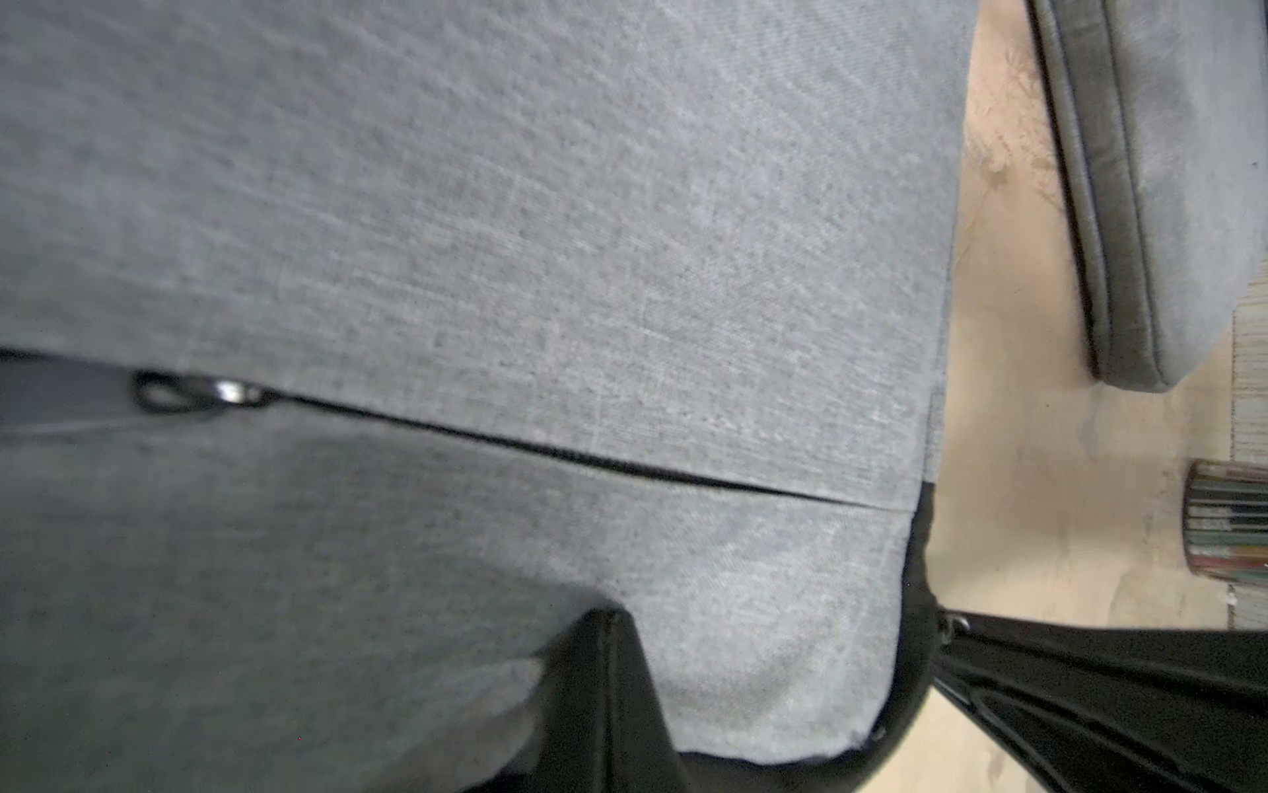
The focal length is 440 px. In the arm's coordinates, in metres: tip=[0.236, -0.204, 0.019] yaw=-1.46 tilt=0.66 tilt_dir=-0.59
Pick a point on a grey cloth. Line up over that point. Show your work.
Grey cloth: pixel (416, 576)
Where the gripper would land: (620, 638)
Error right in the image ≈ -0.040 m
Error up in the image ≈ 0.021 m
Image right, in the arm's axes = (cos(yaw), sin(yaw)) = (cos(-1.46), sin(-1.46)) = (0.111, -0.994)
Image up, in the arm's axes = (-sin(yaw), cos(yaw)) = (0.994, 0.111)
Move = error right * image right + error up * image up = -0.040 * (0.111, -0.994) + 0.021 * (0.994, 0.111) = (0.016, 0.042) m
New position = tip + move = (0.236, -0.204) + (0.016, 0.042) = (0.252, -0.162) m
Length of the move = sqrt(0.016^2 + 0.042^2) = 0.045 m
Lined up before moving (within 0.02 m)? 0.045 >= 0.02, so no
